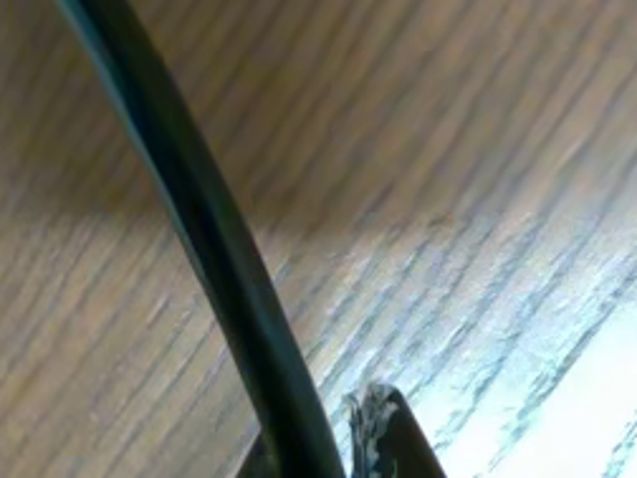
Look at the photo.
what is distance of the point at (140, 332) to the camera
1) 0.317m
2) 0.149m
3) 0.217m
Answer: 2
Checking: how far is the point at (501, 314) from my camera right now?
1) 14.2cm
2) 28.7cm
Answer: 1
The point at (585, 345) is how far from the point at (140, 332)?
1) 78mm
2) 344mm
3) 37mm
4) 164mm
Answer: 1
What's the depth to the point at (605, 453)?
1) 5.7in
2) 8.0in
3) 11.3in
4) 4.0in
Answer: 1
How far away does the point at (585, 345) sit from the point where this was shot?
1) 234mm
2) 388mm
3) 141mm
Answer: 3
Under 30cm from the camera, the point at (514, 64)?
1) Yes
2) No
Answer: 1
